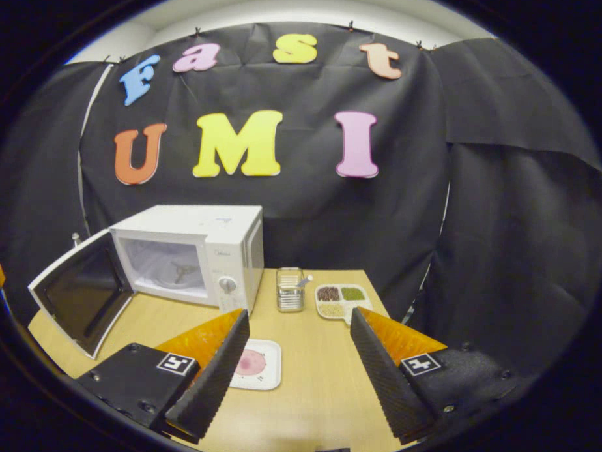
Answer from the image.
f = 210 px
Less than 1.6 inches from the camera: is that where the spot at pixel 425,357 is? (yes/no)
no
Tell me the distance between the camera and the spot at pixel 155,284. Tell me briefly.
I'd estimate 20.2 inches.
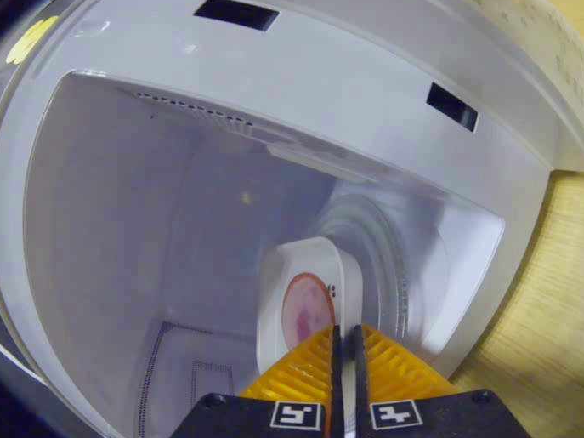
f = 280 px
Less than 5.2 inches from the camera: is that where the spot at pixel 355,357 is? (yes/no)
yes
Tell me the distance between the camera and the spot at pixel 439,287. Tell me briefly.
I'd estimate 4.6 inches.
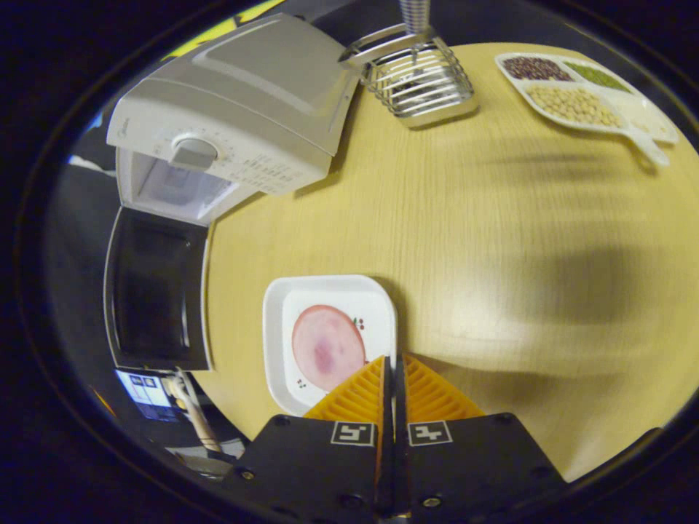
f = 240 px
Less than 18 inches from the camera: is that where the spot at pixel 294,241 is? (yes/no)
yes
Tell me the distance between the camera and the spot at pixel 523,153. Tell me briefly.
I'd estimate 4.1 inches.
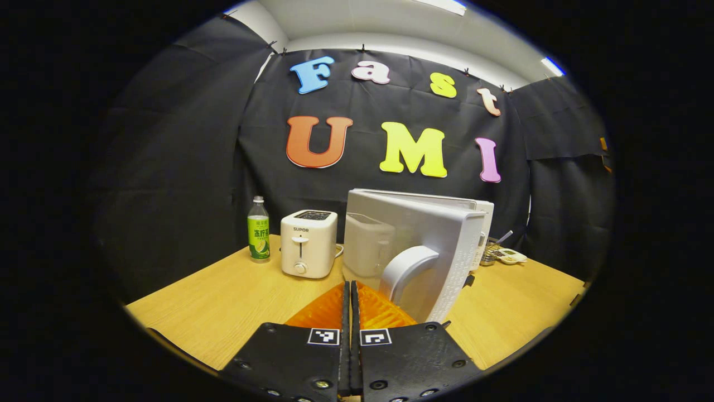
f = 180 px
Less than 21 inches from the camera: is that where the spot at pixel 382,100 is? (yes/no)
no
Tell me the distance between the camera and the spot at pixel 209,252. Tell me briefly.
I'd estimate 23.7 inches.
